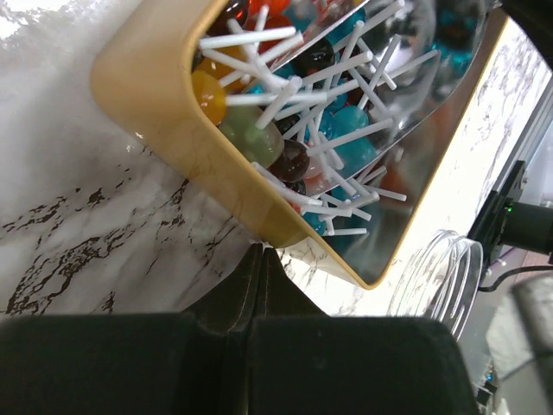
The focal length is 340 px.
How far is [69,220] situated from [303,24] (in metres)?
0.092

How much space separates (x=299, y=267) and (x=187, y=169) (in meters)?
0.093

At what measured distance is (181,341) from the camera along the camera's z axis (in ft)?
0.121

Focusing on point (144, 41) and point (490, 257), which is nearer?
point (144, 41)

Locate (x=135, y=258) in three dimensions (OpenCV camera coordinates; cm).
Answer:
(-4.8, 1.6, 11.3)

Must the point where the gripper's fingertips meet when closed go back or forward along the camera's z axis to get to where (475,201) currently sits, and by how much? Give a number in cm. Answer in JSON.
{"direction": "forward", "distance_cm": 24.1}

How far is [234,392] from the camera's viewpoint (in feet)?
0.207

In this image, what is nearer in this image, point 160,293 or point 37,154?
point 37,154

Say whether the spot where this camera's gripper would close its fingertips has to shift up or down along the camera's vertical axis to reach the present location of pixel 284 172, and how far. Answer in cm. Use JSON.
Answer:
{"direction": "up", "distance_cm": 3.2}

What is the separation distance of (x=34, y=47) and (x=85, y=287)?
0.067 m

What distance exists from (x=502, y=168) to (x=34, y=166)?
50.8cm

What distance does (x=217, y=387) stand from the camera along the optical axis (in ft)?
0.182

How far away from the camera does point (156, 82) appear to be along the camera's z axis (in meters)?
0.073

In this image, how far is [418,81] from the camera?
13.9 cm

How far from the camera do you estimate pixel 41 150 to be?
0.288 feet

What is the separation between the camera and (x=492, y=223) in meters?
0.437

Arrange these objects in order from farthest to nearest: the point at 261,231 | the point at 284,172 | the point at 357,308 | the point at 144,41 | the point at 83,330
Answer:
the point at 357,308, the point at 261,231, the point at 284,172, the point at 144,41, the point at 83,330

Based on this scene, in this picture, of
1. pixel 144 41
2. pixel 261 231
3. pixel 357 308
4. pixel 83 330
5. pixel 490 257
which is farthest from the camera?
pixel 490 257

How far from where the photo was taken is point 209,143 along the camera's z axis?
0.081m

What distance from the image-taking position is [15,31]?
7.9cm

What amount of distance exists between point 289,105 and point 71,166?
0.068 metres

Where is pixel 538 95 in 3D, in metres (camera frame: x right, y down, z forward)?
(0.385, -0.172, 0.496)

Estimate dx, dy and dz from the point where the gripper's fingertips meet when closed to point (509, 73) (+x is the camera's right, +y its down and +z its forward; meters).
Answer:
(0.257, -0.169, 0.215)

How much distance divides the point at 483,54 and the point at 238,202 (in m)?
0.137

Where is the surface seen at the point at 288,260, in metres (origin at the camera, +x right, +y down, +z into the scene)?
(0.005, 0.025, 0.171)

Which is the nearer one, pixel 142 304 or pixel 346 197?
pixel 142 304

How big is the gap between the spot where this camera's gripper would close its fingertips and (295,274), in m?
0.036
